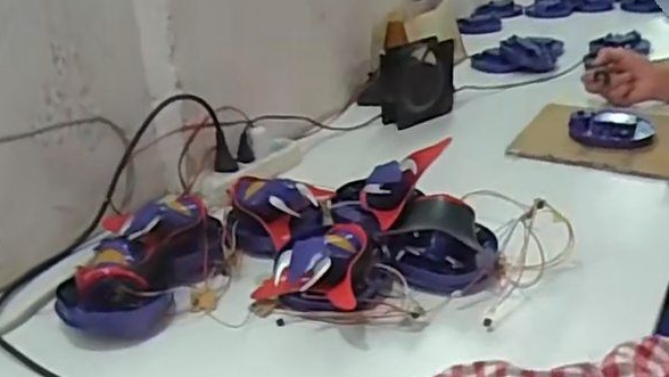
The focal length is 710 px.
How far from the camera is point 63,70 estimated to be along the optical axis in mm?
750

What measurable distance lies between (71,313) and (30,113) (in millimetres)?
226

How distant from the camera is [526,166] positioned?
0.956 metres

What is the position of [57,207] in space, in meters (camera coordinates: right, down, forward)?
(-0.303, 0.021, 0.762)

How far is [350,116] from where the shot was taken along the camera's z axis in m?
1.134

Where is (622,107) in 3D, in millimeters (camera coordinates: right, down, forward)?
(431, -120, 1092)

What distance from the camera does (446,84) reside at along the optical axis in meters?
1.123

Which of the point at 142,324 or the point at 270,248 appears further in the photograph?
the point at 270,248

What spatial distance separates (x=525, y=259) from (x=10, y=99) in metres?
0.531

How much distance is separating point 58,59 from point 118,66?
0.082 m

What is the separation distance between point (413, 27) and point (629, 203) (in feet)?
1.682

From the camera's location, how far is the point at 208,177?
2.873ft

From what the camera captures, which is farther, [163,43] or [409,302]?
[163,43]

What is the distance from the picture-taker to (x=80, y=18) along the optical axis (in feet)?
2.441

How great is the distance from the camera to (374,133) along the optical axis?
1098 millimetres

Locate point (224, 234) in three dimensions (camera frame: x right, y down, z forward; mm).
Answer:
(-120, 50, 767)

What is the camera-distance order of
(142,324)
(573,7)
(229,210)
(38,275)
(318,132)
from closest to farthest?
(142,324) < (38,275) < (229,210) < (318,132) < (573,7)

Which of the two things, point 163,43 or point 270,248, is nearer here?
point 270,248

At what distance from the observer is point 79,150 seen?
2.592 feet

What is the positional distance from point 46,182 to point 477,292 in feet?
1.513

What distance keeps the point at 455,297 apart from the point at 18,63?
48.6 cm

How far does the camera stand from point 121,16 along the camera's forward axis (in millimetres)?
785

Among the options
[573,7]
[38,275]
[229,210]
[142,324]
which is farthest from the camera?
[573,7]
